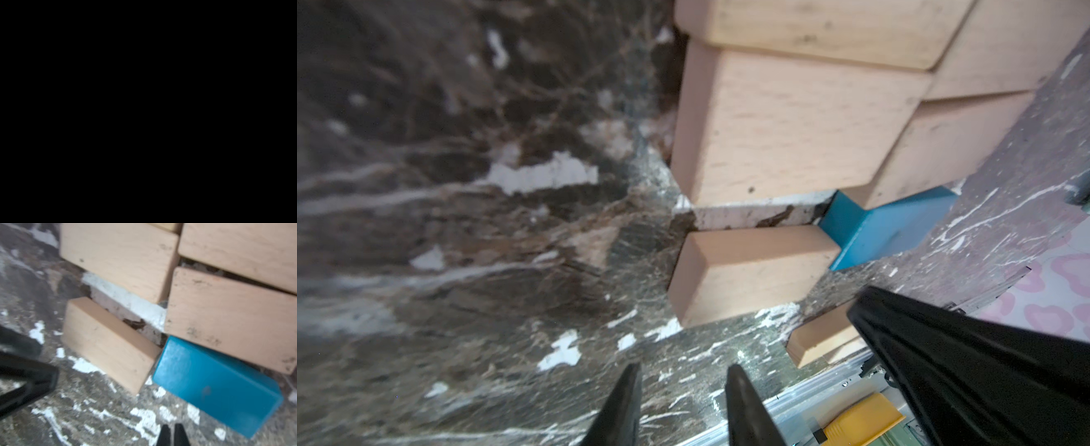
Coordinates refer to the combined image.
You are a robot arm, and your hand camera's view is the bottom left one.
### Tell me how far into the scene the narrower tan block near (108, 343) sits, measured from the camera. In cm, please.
10 cm

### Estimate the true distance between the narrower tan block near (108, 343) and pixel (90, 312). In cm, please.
2 cm

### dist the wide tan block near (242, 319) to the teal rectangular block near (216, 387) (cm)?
3 cm

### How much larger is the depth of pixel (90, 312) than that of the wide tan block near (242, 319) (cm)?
4 cm

